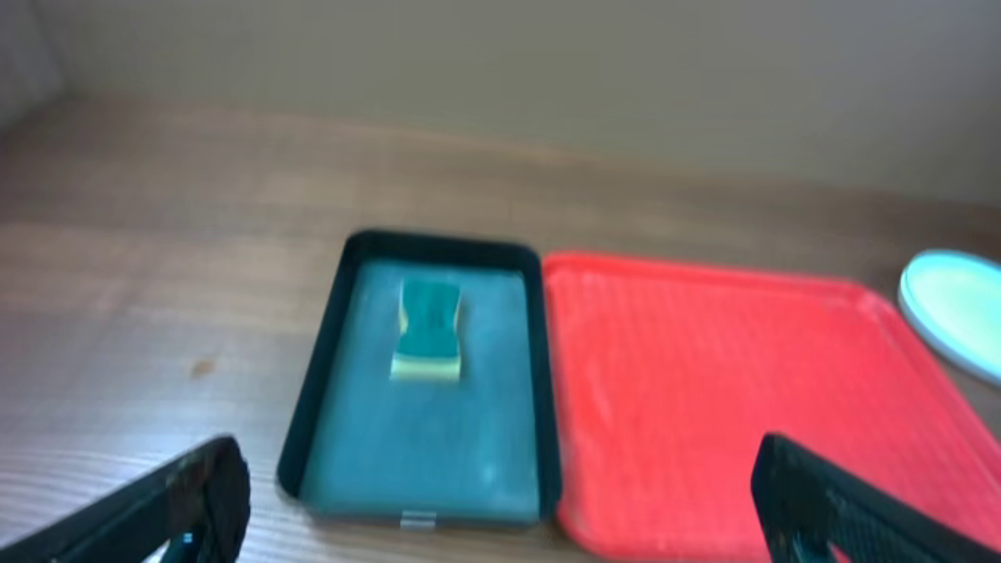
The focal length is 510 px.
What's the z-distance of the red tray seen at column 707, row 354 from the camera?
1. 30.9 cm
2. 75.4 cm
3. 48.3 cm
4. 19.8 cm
3

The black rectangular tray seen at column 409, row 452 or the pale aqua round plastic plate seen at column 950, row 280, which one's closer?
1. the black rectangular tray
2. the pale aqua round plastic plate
1

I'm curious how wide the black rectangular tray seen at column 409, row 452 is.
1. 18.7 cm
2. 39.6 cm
1

